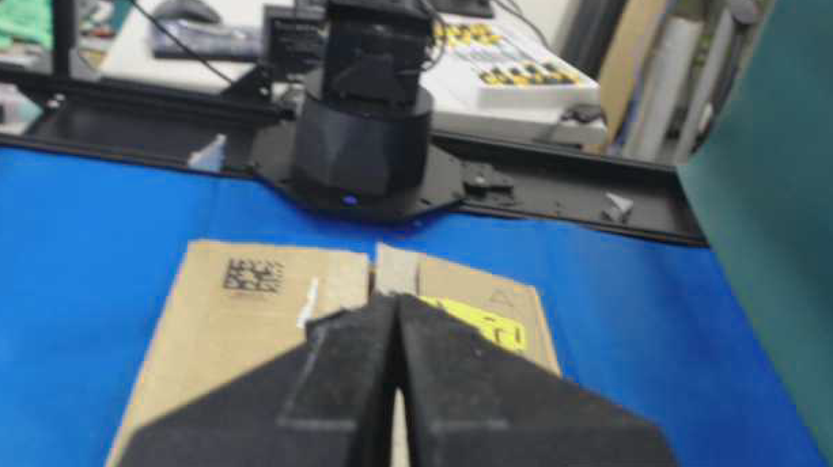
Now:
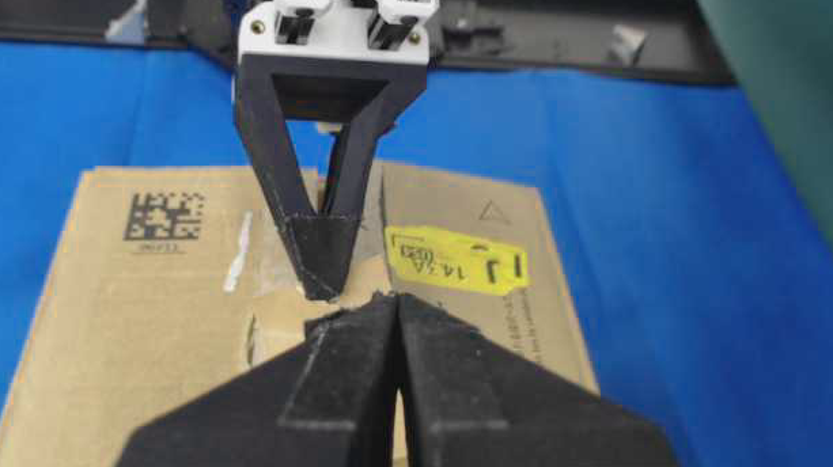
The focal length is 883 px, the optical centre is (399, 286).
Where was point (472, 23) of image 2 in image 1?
[488, 181]
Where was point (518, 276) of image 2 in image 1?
[518, 341]
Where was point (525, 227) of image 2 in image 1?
[524, 310]
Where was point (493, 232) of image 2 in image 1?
[500, 310]
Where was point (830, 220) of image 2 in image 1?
[778, 353]
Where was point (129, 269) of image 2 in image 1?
[226, 307]
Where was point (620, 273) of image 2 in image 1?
[600, 376]
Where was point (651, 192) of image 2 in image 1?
[630, 319]
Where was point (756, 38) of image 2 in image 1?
[723, 209]
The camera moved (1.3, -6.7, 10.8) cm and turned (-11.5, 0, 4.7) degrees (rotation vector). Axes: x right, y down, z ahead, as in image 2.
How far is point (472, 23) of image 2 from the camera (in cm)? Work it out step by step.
Match in image 1: (488, 181)
Lens distortion: small
Corrected for the turn = (488, 181) rotated by (11.5, 0, -4.7) degrees = (475, -13)
Parallax in y = -13 − 23 = -36 px
Pixels from centre = -13 − 286 = -299 px
Depth = (focal length × move down − pixels from centre × move ahead) ÷ parallax = (883 × (-6.7) − (-299) × 10.8) ÷ (-36) = (-5916.1 − (-3229.2)) ÷ (-36) = -2686.9 ÷ (-36) = 74.6 cm
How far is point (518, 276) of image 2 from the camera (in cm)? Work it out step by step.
Match in image 1: (518, 341)
Lens distortion: small
Corrected for the turn = (518, 341) rotated by (11.5, 0, -4.7) degrees = (516, 153)
Parallax in y = 153 − 276 = -123 px
Pixels from centre = 153 − 286 = -133 px
Depth = (focal length × move down − pixels from centre × move ahead) ÷ parallax = (883 × (-6.7) − (-133) × 10.8) ÷ (-123) = (-5916.1 − (-1436.4)) ÷ (-123) = -4479.7 ÷ (-123) = 36.4 cm
